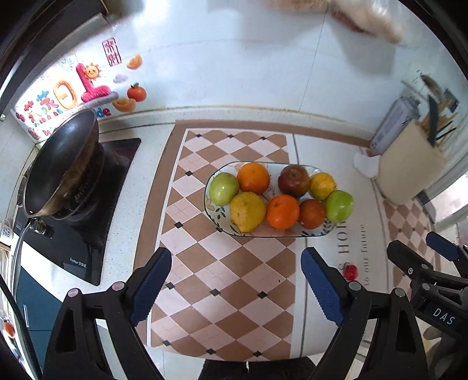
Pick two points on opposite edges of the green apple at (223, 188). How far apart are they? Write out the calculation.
Physical span ~ 5.8 cm
Edge pixels: (212, 201), (234, 176)
Apparent span = sqrt((234 - 212)**2 + (201 - 176)**2) = 33 px
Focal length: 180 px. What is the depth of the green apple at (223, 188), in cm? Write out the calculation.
Distance from the camera = focal length * physical span / apparent span = 180 * 5.8 / 33 = 31.6 cm
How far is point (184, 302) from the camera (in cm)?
27.5
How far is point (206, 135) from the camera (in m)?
0.442
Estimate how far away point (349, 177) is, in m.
0.391
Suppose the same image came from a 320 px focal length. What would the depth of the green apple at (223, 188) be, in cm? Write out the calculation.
Distance from the camera = focal length * physical span / apparent span = 320 * 5.8 / 33 = 56.2 cm
